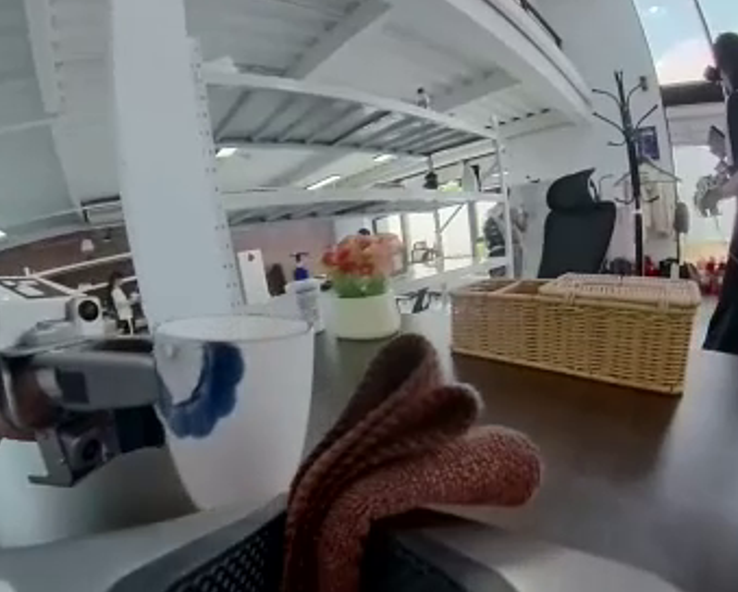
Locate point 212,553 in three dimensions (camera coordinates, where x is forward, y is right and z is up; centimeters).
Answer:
(5.4, -3.4, -5.7)

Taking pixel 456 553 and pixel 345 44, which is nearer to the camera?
pixel 456 553

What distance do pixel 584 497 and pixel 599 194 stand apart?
1.52 metres

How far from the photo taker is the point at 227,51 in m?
2.45

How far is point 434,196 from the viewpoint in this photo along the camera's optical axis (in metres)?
1.83

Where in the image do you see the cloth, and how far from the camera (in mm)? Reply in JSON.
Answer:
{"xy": [384, 466], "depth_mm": 76}

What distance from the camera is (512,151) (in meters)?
5.91

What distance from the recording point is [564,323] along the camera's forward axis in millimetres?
367

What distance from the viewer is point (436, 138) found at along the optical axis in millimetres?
2306

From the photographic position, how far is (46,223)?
12.229 ft

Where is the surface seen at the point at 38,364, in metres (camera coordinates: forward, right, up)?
(0.142, -0.204, -0.037)

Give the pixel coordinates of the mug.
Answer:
(240,405)

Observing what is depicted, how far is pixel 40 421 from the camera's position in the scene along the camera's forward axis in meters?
0.15

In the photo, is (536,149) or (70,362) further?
(536,149)

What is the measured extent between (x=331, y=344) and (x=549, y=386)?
379 mm

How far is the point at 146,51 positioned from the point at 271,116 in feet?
2.51

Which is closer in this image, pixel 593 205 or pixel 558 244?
pixel 593 205

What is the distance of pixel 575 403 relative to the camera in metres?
0.31

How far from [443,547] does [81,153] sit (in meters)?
4.70
